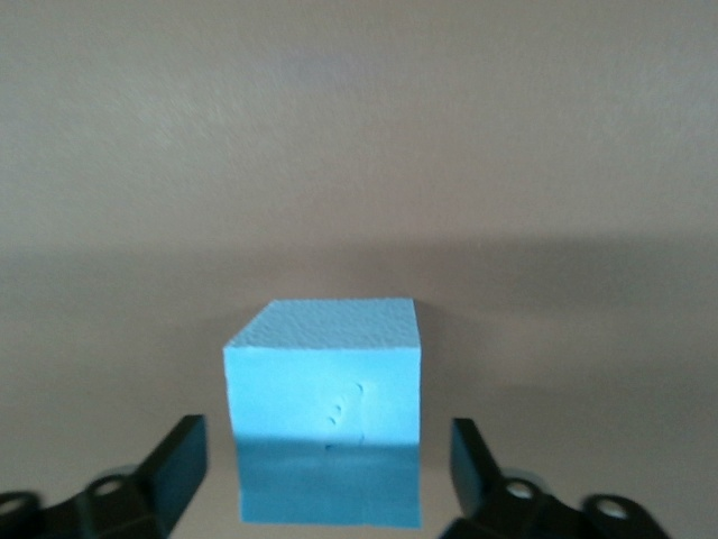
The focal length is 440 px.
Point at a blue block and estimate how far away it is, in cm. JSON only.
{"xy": [322, 371], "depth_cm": 12.8}
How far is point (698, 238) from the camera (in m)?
0.17
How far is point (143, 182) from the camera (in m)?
0.18
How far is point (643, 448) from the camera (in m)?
0.19
